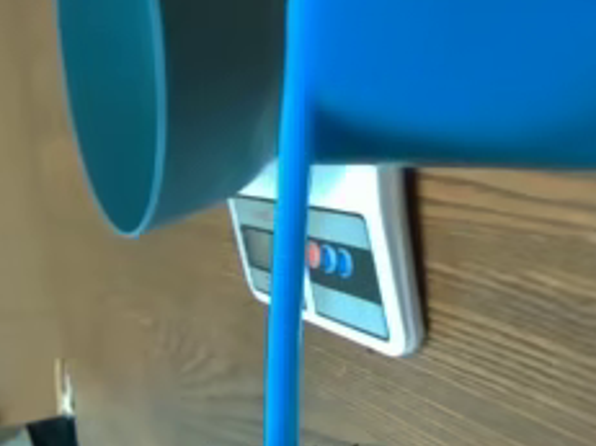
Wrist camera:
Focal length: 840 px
[INFO] far object point [465, 238] vs point [70, 354]: point [70, 354]
[INFO] point [91, 357] depth estimate (inches): 38
[INFO] point [184, 207] distance to camera (inches): 13
[INFO] point [527, 197] depth value (inches): 11
[INFO] distance camera to point [14, 112] (inches): 42
[INFO] distance camera to point [39, 63] (inches): 39
